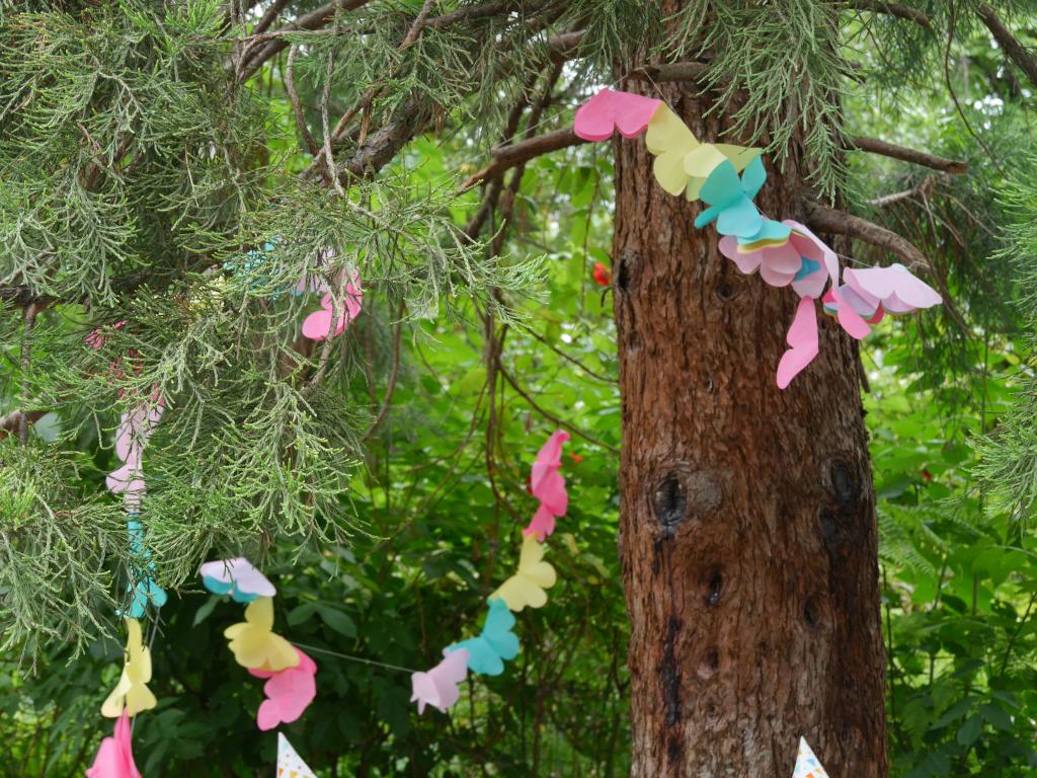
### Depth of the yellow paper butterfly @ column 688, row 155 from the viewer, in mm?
The yellow paper butterfly @ column 688, row 155 sits about 1890 millimetres away.

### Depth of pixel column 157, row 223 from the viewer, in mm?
Pixel column 157, row 223 sits about 1899 millimetres away.

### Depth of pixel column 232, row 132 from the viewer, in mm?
Pixel column 232, row 132 sits about 1837 millimetres away.

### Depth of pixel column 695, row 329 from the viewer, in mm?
Pixel column 695, row 329 sits about 2238 millimetres away.

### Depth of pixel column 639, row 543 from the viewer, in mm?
Pixel column 639, row 543 sits about 2276 millimetres away.

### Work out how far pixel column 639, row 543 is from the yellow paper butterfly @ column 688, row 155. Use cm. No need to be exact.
60 centimetres or so.

